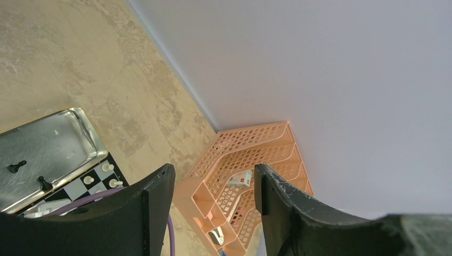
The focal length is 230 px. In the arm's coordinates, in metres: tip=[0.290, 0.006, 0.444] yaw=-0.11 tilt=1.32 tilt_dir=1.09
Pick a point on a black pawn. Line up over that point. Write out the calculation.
Black pawn: pixel (46, 186)
Spot straight below the gripper: (16, 186)
Offset right in the picture ~ 0.036 m
Offset up in the picture ~ 0.002 m
Picture right, in the arm's axes = (cos(yaw), sin(yaw)) = (cos(-0.11), sin(-0.11)) = (0.994, -0.110)
Picture up, in the arm's axes = (-sin(yaw), cos(yaw)) = (0.110, 0.994)
Move = offset right * picture right + offset up * picture up = 0.036 * (0.994, -0.110) + 0.002 * (0.110, 0.994) = (0.036, -0.002) m
Target = tip + move = (0.290, 0.006) + (0.036, -0.002) = (0.326, 0.004) m
Length of the move = sqrt(0.036**2 + (-0.002)**2) = 0.036 m
Lined up already (within 0.02 m)? 0.036 >= 0.02, so no
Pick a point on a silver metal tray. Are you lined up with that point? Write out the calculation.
Silver metal tray: pixel (57, 142)
Spot straight below the gripper: (16, 186)
Offset right in the picture ~ 0.041 m
Offset up in the picture ~ 0.084 m
Picture right, in the arm's axes = (cos(yaw), sin(yaw)) = (cos(-0.11), sin(-0.11)) = (0.994, -0.110)
Picture up, in the arm's axes = (-sin(yaw), cos(yaw)) = (0.110, 0.994)
Move = offset right * picture right + offset up * picture up = 0.041 * (0.994, -0.110) + 0.084 * (0.110, 0.994) = (0.050, 0.079) m
Target = tip + move = (0.290, 0.006) + (0.050, 0.079) = (0.340, 0.085) m
Length of the move = sqrt(0.050**2 + 0.079**2) = 0.093 m
Lined up (within 0.02 m)? 0.093 >= 0.02, so no
